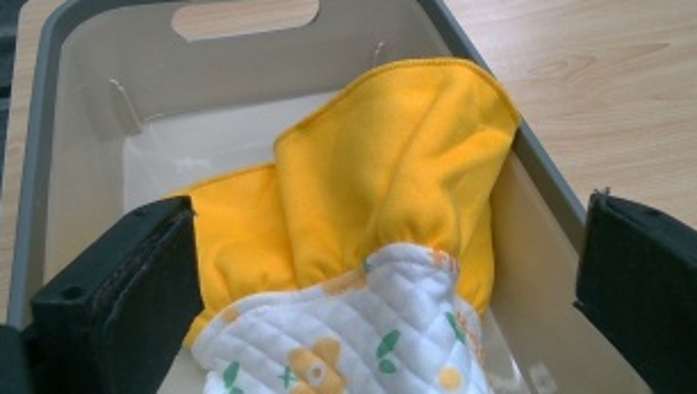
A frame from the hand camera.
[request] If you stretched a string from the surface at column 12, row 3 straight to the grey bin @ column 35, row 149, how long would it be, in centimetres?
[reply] 137.6 cm.
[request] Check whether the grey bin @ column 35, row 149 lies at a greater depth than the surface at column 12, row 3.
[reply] No.
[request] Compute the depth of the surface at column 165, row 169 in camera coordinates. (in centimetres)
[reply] 29.0 cm.
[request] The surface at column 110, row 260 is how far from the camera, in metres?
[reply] 0.072 m.
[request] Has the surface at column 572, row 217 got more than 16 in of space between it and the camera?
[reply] No.
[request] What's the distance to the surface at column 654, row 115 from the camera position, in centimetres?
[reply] 34.8 cm.
